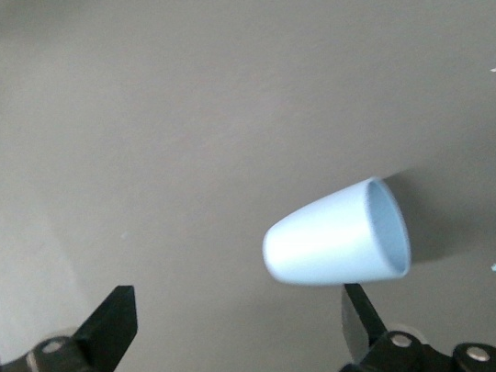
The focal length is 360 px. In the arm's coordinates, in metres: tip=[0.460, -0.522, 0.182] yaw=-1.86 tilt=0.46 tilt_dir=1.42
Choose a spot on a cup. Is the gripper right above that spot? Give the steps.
Cup: pixel (346, 238)
Where the gripper would land: (319, 232)
Error right in the picture ≈ 0.023 m
Error up in the picture ≈ 0.001 m
Picture right, in the arm's axes = (cos(yaw), sin(yaw)) = (cos(-1.86), sin(-1.86)) = (-0.285, -0.958)
Picture up, in the arm's axes = (-sin(yaw), cos(yaw)) = (0.958, -0.285)
Move = error right × picture right + error up × picture up = 0.023 × (-0.285, -0.958) + 0.001 × (0.958, -0.285) = (-0.006, -0.022) m
Target = tip + move = (0.460, -0.522) + (-0.006, -0.022) = (0.454, -0.544) m
Distance to move = √((-0.006)² + (-0.022)²) = 0.023 m
Lined up (within 0.02 m)? 0.023 ≥ 0.02, so no
